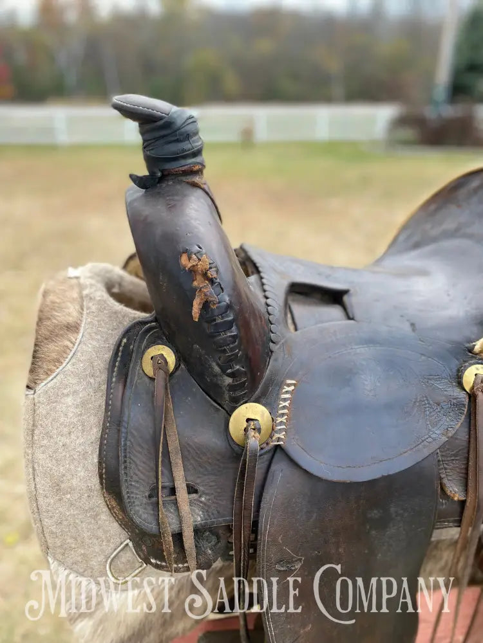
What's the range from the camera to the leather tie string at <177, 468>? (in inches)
22.0 in

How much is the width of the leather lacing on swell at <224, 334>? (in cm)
2.2 cm

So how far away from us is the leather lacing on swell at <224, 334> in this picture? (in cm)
53.4 cm

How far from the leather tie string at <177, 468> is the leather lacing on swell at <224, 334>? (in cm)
12.7 cm

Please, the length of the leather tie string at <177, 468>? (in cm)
19.1 cm

